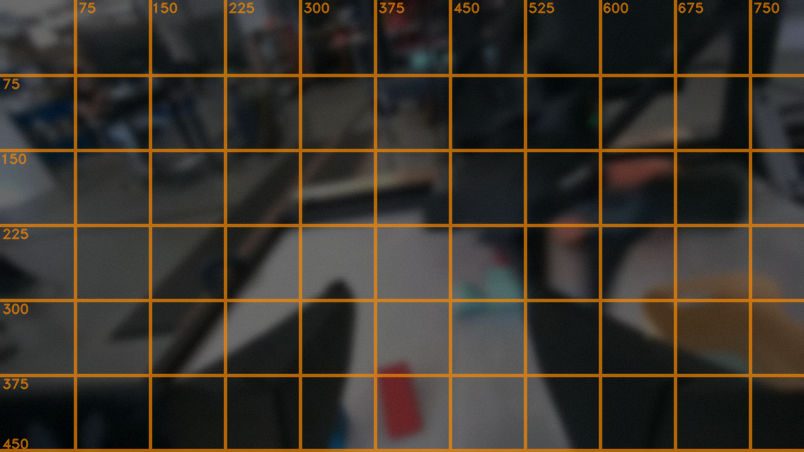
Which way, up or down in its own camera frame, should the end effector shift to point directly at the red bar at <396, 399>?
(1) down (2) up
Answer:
(1)
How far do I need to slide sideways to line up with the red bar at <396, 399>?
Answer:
left by 1.8 centimeters
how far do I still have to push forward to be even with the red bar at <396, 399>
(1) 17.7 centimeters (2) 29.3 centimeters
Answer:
(1)
